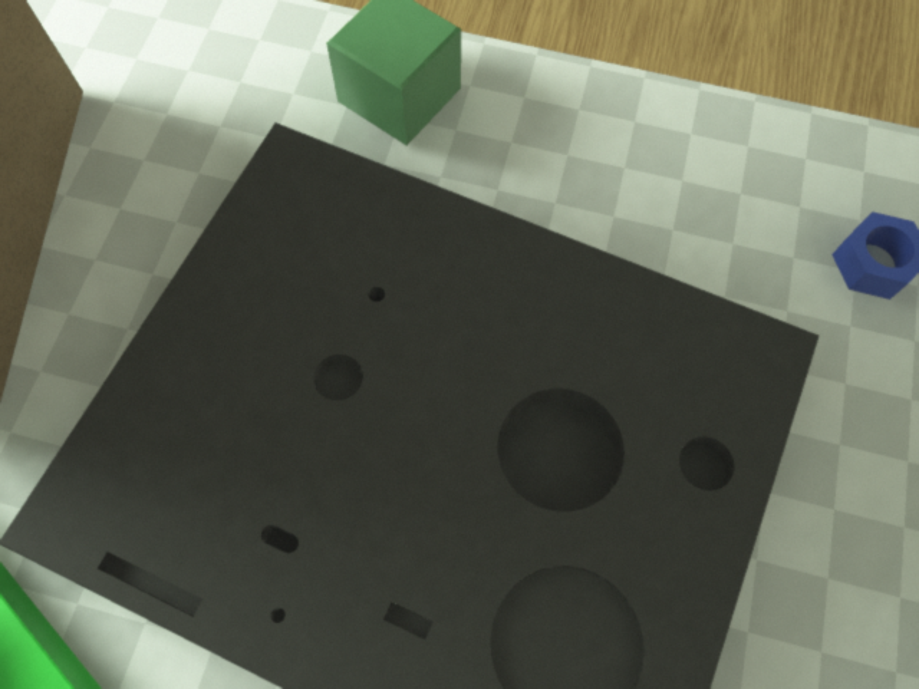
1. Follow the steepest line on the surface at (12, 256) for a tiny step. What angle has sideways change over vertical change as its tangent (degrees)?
0
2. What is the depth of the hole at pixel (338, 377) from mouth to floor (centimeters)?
0.7
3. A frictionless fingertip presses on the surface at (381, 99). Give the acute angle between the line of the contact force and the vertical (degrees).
90
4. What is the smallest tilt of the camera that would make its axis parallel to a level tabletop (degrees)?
68
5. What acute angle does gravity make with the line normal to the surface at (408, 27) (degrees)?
0
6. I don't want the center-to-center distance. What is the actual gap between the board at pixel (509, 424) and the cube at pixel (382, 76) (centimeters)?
2.1
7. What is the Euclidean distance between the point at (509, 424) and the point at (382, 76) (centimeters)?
12.9
